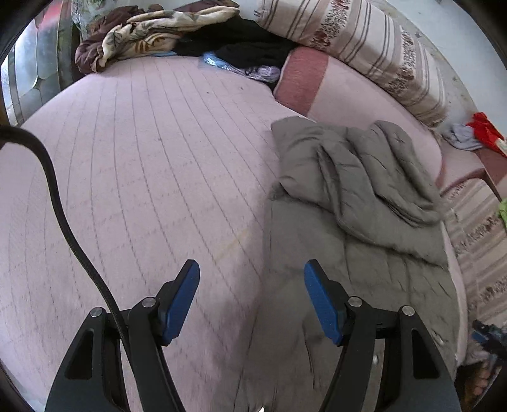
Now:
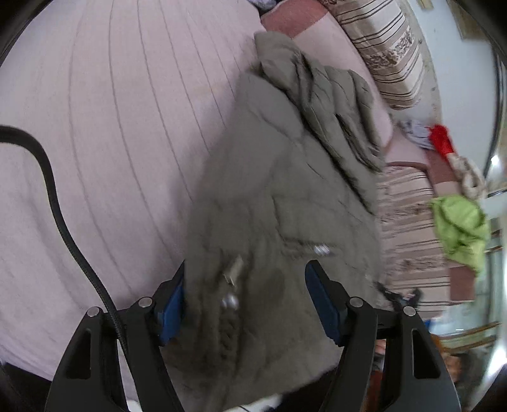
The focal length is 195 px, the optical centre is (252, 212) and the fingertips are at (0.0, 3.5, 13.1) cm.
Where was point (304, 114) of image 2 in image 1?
[341, 227]
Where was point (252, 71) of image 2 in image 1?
[274, 195]
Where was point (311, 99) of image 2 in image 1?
[343, 212]
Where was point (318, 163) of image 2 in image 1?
[368, 272]
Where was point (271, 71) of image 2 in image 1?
[293, 189]
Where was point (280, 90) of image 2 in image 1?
[311, 204]
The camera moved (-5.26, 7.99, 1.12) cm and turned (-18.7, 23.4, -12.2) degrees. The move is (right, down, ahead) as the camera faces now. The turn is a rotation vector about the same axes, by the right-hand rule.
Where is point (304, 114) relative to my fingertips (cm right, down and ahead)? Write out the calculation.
Match in image 1: (341, 227)
Lens distortion: too large to triangulate
Estimated depth ≈ 23.4 cm
Right of the camera ≈ 7.0 cm
Down from the camera ≈ -13.2 cm
From the fingertips = (right, down, depth) - fingertips = (7.0, -13.2, 23.4) - (0.0, 3.5, 13.1) = (7.0, -16.7, 10.3) cm
If I closed now, would that point be between the fingertips? no
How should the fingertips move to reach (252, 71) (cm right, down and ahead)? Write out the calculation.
Match in image 1: (274, 195)
Lens distortion: too large to triangulate
Estimated depth ≈ 19.7 cm
Right of the camera ≈ -0.1 cm
Down from the camera ≈ -17.6 cm
From the fingertips = (right, down, depth) - fingertips = (-0.1, -17.6, 19.7) - (0.0, 3.5, 13.1) = (-0.1, -21.1, 6.6) cm
If I closed now, would that point be between the fingertips? no
